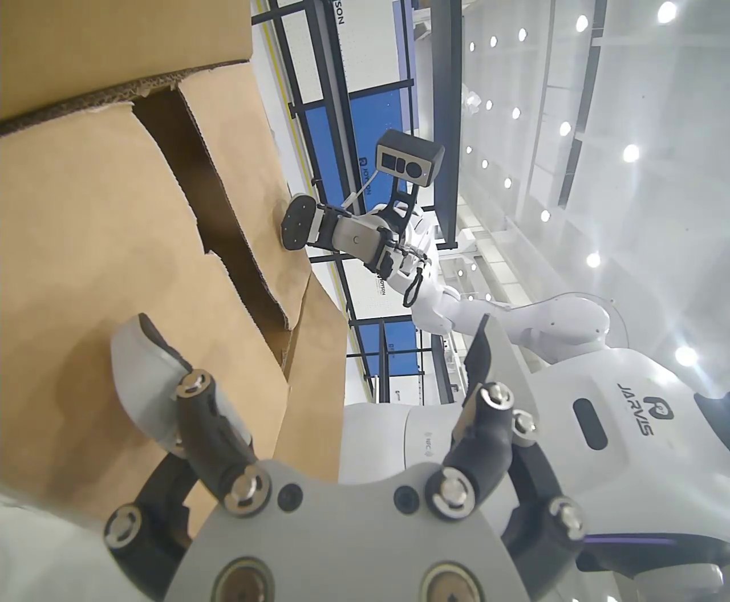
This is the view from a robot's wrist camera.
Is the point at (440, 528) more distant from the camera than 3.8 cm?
Yes.
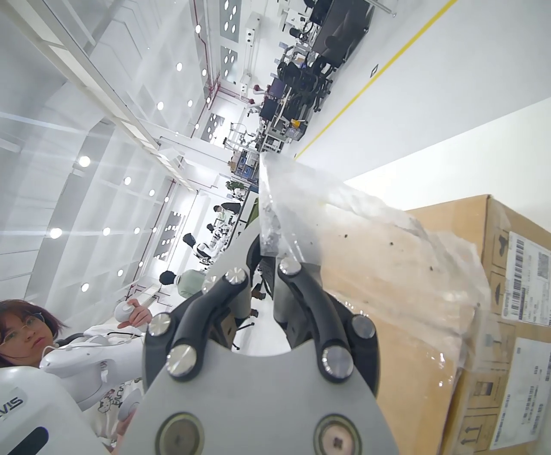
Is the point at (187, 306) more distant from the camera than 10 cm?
No.
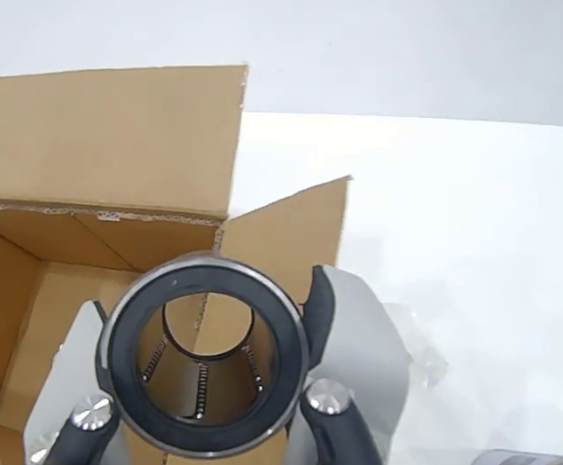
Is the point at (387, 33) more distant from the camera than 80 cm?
Yes.
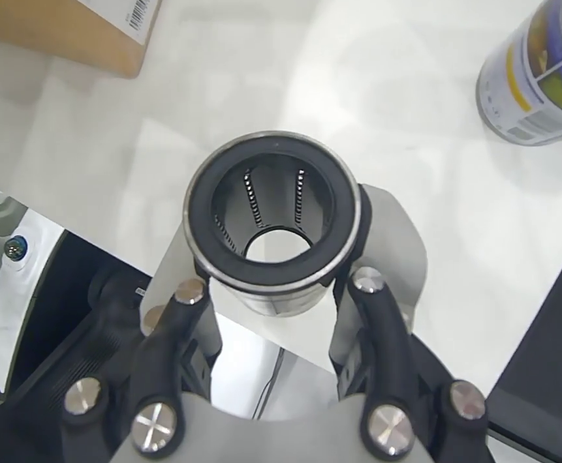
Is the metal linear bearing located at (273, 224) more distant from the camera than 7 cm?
Yes.
